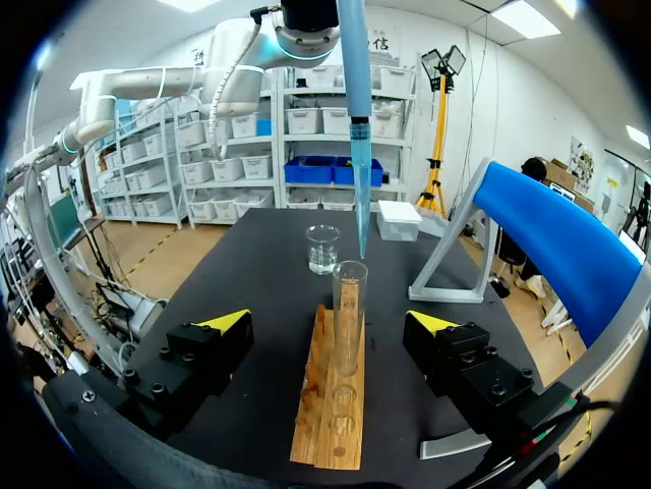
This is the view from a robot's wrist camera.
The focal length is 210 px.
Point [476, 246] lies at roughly 200.2 centimeters from the camera.
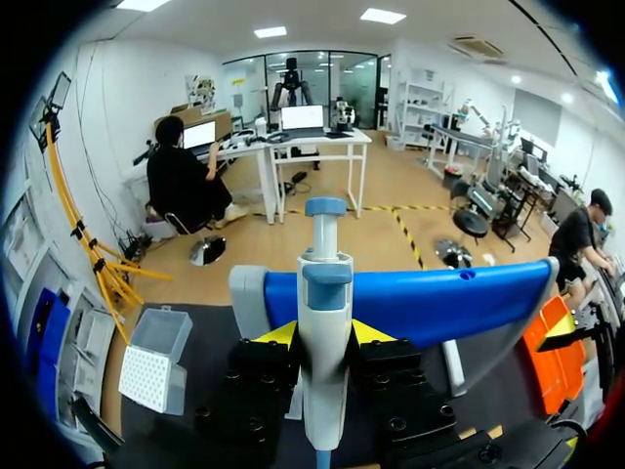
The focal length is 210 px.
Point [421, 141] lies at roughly 367.6 centimeters from the camera.
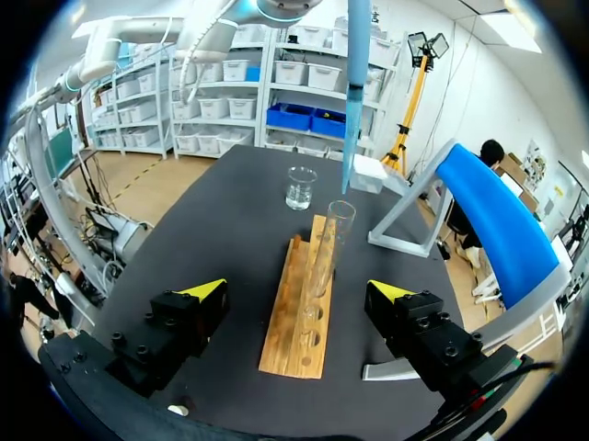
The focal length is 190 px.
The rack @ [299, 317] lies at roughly 18.8 centimeters from the camera.
